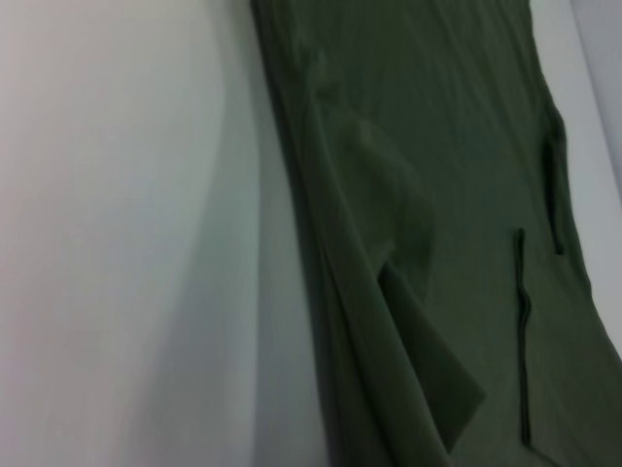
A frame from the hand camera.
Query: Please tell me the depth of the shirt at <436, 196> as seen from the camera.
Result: That's 0.390 metres.
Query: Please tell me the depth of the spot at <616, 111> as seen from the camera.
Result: That's 0.993 metres.
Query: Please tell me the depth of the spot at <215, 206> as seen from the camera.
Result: That's 0.227 metres.
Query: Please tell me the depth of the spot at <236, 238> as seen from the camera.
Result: That's 0.230 metres.
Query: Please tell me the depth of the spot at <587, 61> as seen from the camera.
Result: That's 1.048 metres.
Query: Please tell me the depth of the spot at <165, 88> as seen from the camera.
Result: That's 0.225 metres.
